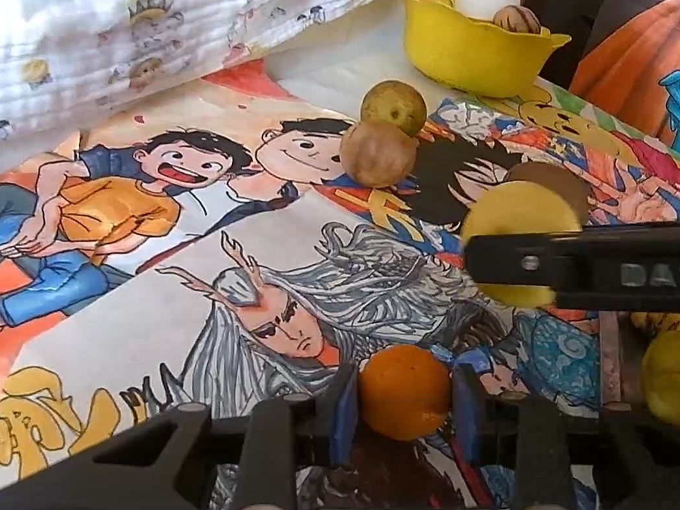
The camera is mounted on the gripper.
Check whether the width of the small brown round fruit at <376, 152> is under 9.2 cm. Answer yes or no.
Yes
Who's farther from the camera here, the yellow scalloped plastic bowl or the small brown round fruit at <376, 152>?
The yellow scalloped plastic bowl
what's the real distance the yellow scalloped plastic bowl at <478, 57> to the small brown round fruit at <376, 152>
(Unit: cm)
26.5 cm
